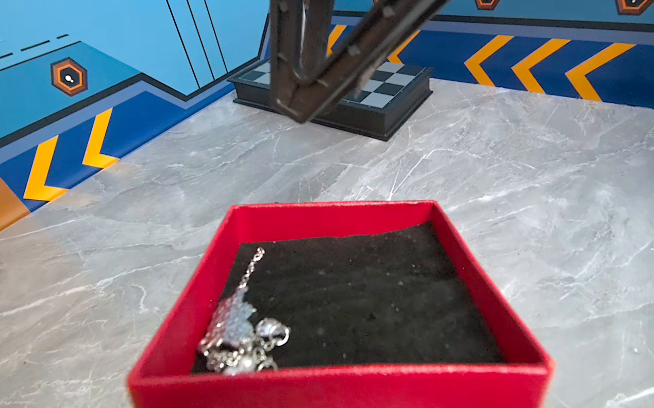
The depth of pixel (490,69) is 0.616 m.
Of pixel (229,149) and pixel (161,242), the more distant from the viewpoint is pixel (229,149).
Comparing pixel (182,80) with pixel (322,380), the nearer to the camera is pixel (322,380).
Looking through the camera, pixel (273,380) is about 0.063 m away.
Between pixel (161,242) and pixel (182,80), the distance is 0.361 m.
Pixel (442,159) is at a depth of 0.434 m.
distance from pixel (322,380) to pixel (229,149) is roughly 0.494 m
